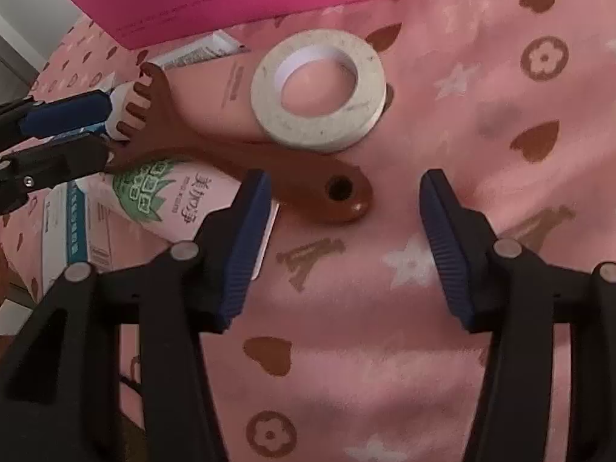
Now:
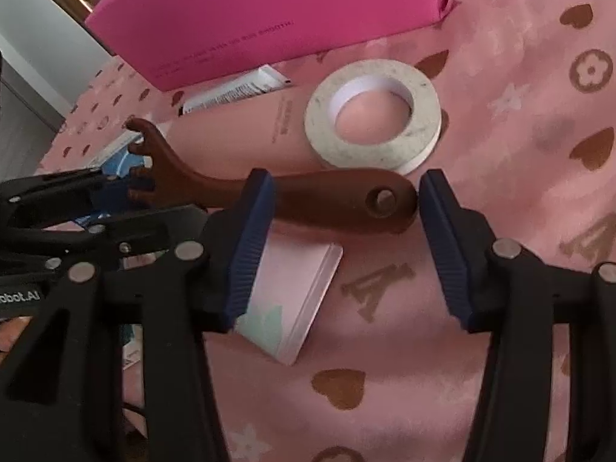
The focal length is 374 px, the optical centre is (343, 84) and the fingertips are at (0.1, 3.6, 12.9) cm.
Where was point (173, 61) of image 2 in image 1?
[138, 20]
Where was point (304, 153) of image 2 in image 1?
[249, 122]
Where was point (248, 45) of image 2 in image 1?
[208, 7]
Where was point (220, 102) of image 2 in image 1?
[177, 64]
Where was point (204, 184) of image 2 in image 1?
[156, 144]
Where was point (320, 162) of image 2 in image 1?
[262, 131]
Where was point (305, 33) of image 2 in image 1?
out of view
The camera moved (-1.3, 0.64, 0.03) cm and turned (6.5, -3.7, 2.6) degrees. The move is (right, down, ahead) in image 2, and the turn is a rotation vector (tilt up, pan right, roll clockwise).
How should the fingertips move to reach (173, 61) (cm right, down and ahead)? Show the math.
In image 1: (138, 20)
Lens distortion: too large to triangulate
Depth by eye ≈ 29.0 cm
Right of the camera ≈ -14.2 cm
Down from the camera ≈ -2.0 cm
Offset = (right, down, depth) - fingertips = (-14.2, -2.0, 29.0) - (0.1, 3.6, 12.9) = (-14.3, -5.6, 16.1) cm
Between the fingers? no
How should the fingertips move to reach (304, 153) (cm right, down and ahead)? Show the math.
In image 1: (249, 122)
Lens distortion: small
With the camera's turn undone = (249, 122) rotated by (-6.5, 3.7, -2.6) degrees = (276, 168)
Parallax in x = 276 - 304 = -28 px
Pixels from centre = 276 - 343 = -67 px
Depth = (focal length · move right - pixels from centre · move ahead) / parallax = (374 · (-1.3) - (-67) · 0.03) / (-28) = (-486.2 - (-2.01)) / (-28) = -484.19 / (-28) = 17.3 cm
Right of the camera = (x - centre x) · depth / focal length = (304 - 343) · 17.3 / 374 = -1.8 cm
Down from the camera = (y - centre y) · depth / focal length = (153 - 84) · 17.3 / 374 = 3.2 cm
Offset = (right, down, depth) - fingertips = (-1.8, 3.2, 17.3) - (0.1, 3.6, 12.9) = (-1.9, -0.4, 4.4) cm
Between the fingers? no
